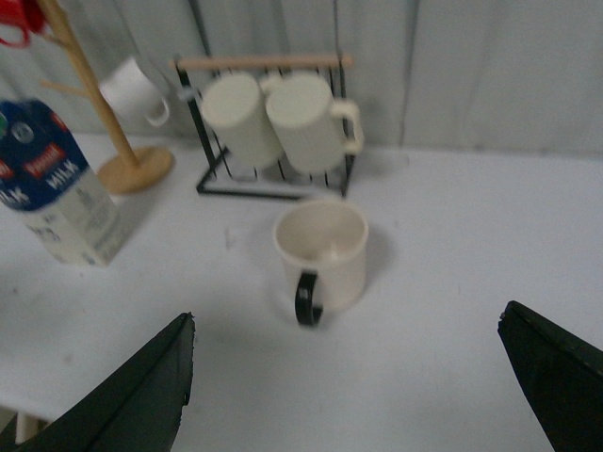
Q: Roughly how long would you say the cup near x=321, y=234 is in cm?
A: 12.1cm
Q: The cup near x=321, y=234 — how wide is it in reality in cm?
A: 8.2cm
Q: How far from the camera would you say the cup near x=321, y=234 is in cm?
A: 44.9cm
